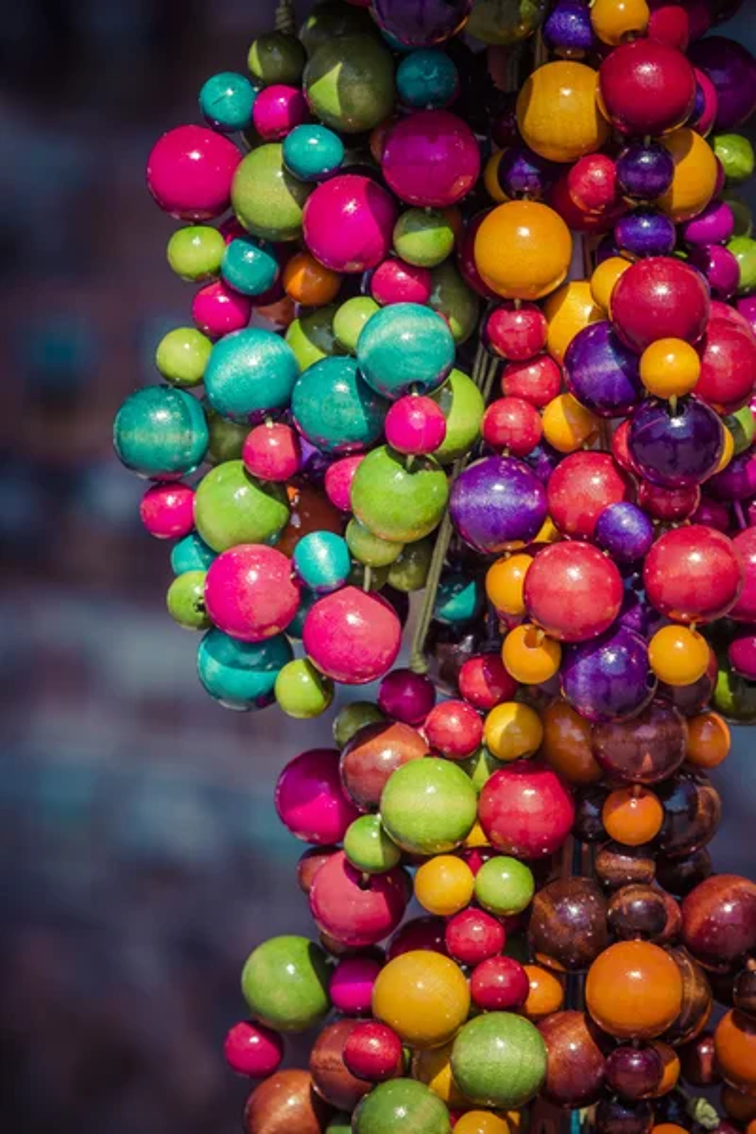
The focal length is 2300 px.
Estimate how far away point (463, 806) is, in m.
0.481
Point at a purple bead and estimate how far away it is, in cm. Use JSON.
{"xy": [498, 505], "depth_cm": 46.8}
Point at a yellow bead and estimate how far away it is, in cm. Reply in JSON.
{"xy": [522, 250], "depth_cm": 47.0}
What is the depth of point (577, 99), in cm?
47.0
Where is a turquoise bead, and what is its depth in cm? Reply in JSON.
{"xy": [405, 350], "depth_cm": 46.5}
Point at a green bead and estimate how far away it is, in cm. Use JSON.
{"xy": [288, 983], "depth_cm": 51.0}
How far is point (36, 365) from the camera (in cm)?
67.4
